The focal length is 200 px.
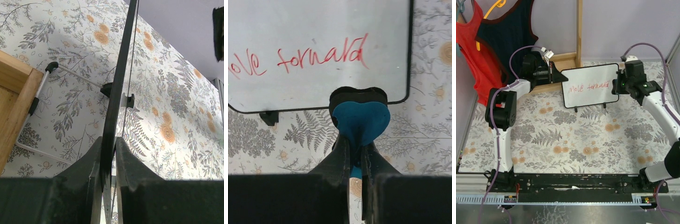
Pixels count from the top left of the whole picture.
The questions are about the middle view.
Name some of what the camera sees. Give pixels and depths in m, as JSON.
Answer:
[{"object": "blue eraser", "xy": [359, 119], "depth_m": 0.117}]

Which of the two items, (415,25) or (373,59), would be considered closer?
(373,59)

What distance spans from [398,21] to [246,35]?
6.59 inches

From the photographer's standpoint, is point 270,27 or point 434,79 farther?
point 434,79

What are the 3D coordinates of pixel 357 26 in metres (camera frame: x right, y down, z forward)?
(0.019, -0.089, 0.209)

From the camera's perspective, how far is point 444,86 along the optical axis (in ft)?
1.032

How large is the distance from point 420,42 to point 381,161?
0.961ft

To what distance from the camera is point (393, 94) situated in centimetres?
28.2

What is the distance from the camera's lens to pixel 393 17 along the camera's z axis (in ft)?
0.647

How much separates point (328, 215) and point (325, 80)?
0.790 feet

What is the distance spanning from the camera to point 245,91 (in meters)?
0.322

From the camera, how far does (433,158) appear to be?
31.7 centimetres

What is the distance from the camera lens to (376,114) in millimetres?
116

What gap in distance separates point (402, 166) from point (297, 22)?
262 mm

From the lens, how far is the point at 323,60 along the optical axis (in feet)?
0.825

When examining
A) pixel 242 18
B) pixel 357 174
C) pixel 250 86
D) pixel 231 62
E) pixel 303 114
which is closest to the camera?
pixel 357 174

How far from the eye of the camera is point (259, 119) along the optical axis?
392 mm

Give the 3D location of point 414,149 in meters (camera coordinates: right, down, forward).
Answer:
(0.123, 0.062, 0.325)
